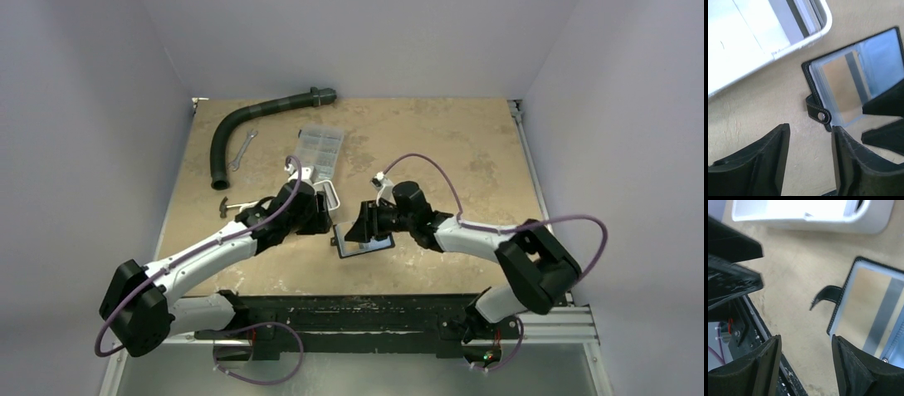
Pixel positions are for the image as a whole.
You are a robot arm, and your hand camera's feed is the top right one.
Tell me the distance between the point at (802, 36) and the open black card holder @ (885, 61). (in millimeters) Answer: 137
Tell me the distance between the point at (780, 56) and the point at (843, 110). (in millimeters) Answer: 119
Tell me the distance between the point at (722, 174) and the point at (860, 39). (in millimeters) Answer: 242
Tell me the distance between the point at (769, 159) and the point at (725, 53). (in millimeters) Answer: 149
From the camera, how far is the point at (802, 36), in millimeters? Answer: 186
Is it the case that the open black card holder @ (885, 61) lies farther from the camera than the point at (780, 56)? True or false? Answer: True
